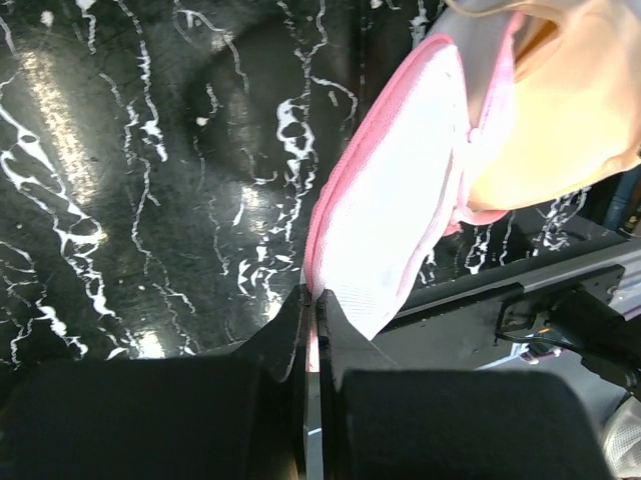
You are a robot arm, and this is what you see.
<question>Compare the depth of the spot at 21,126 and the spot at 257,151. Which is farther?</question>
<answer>the spot at 257,151</answer>
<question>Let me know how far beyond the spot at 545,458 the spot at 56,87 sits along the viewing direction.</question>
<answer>0.185 m</answer>
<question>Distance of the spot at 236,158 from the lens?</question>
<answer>0.270 m</answer>
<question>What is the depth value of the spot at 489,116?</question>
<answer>0.221 m</answer>
